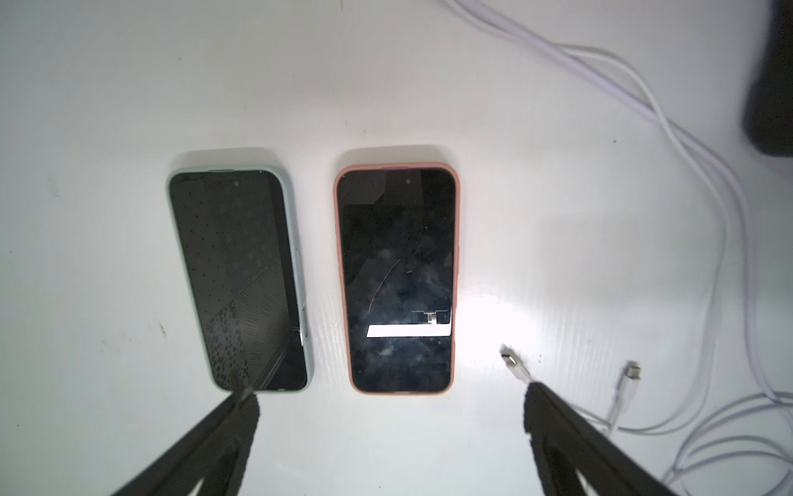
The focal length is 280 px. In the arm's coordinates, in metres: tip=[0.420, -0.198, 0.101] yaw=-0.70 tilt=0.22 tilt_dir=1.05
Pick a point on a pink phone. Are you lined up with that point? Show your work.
Pink phone: pixel (397, 279)
Going straight down, the gripper lands at: (398, 295)
Error right in the image ≈ -0.001 m
Error up in the image ≈ 0.010 m
Image right, in the arm's axes = (cos(yaw), sin(yaw)) = (cos(-0.70), sin(-0.70)) = (0.765, -0.644)
Image up, in the arm's axes = (-sin(yaw), cos(yaw)) = (0.644, 0.765)
Move = error right × image right + error up × image up = -0.001 × (0.765, -0.644) + 0.010 × (0.644, 0.765) = (0.006, 0.008) m
New position = tip + move = (0.420, -0.198) + (0.006, 0.008) = (0.426, -0.190) m
Distance to move = √(0.006² + 0.008²) = 0.010 m
Lined up (within 0.02 m)? 0.010 < 0.02, so yes
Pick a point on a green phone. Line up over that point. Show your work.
Green phone: pixel (238, 279)
Going straight down, the gripper lands at: (398, 295)
Error right in the image ≈ -0.104 m
Error up in the image ≈ 0.008 m
Image right, in the arm's axes = (cos(yaw), sin(yaw)) = (cos(-0.70), sin(-0.70)) = (0.765, -0.644)
Image up, in the arm's axes = (-sin(yaw), cos(yaw)) = (0.644, 0.765)
Move = error right × image right + error up × image up = -0.104 × (0.765, -0.644) + 0.008 × (0.644, 0.765) = (-0.074, 0.073) m
New position = tip + move = (0.420, -0.198) + (-0.074, 0.073) = (0.346, -0.125) m
Distance to move = √((-0.074)² + 0.073²) = 0.104 m
Lined up already (within 0.02 m)? 0.104 ≥ 0.02, so no
